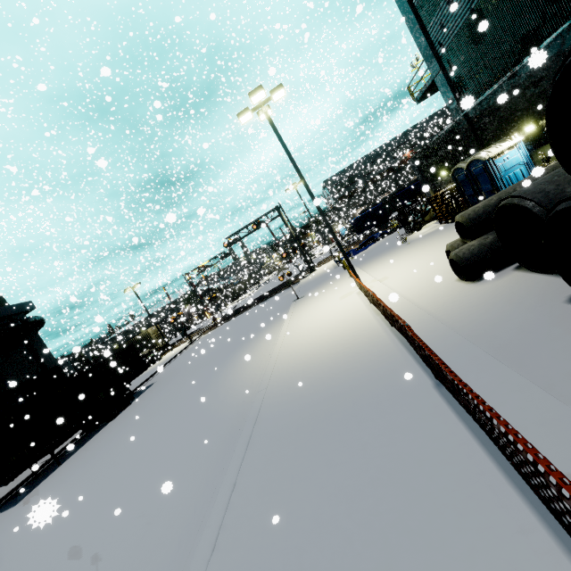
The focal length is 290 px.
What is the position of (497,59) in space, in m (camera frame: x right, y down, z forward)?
(8.63, -9.21, 11.62)

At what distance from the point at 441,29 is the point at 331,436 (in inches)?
719

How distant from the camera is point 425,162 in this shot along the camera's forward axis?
21625 mm

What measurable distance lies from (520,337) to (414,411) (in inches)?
94.2

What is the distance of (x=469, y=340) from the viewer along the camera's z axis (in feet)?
18.7

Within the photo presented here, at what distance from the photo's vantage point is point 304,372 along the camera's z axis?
8195 millimetres

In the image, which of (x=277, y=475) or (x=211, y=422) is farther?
(x=211, y=422)

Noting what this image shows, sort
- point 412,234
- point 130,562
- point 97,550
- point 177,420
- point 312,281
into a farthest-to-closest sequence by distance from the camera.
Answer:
point 312,281, point 412,234, point 177,420, point 97,550, point 130,562

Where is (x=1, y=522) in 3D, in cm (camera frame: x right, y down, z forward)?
(-1127, 939, 1132)

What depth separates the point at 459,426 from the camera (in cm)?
381

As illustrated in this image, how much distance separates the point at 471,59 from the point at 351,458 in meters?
17.0

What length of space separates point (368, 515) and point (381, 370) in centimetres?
309

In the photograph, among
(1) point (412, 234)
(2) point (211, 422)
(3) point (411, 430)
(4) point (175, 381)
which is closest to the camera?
(3) point (411, 430)

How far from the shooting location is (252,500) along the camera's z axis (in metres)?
4.63

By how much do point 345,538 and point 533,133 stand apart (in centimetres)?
1583

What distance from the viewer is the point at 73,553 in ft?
21.4

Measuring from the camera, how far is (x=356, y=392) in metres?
5.89

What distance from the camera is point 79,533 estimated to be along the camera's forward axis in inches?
282

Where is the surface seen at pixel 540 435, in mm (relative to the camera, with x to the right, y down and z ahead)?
(2819, 1664, 3160)

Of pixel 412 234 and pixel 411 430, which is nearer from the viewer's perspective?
pixel 411 430

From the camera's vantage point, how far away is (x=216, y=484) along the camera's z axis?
602 cm

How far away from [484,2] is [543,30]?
285 cm

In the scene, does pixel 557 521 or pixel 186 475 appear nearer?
pixel 557 521
